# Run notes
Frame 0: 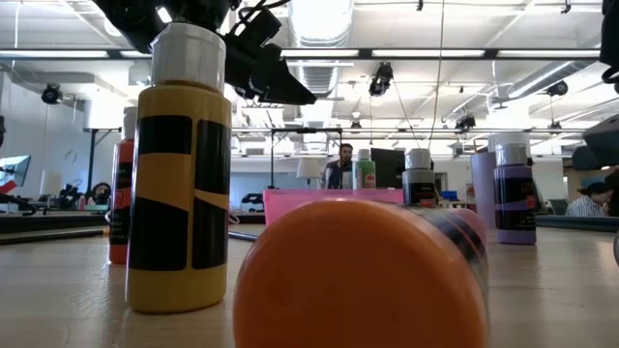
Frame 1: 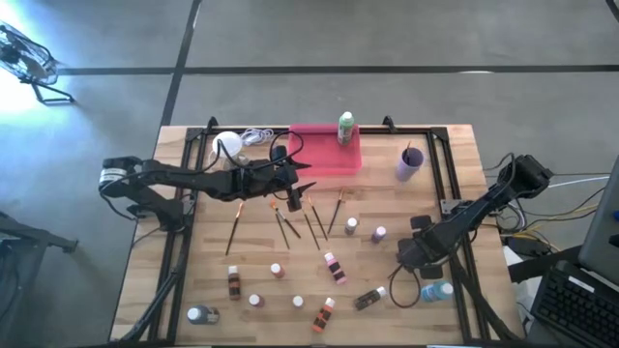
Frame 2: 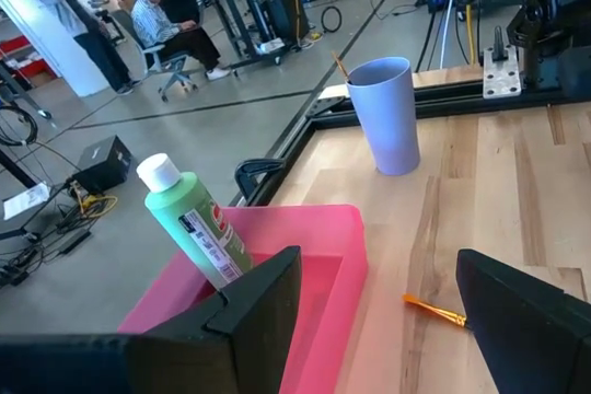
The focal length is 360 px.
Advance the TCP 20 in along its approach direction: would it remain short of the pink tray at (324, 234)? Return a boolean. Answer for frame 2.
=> False
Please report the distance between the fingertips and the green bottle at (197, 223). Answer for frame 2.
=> 9.9 in.
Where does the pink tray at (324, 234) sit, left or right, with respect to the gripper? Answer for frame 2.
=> Left.
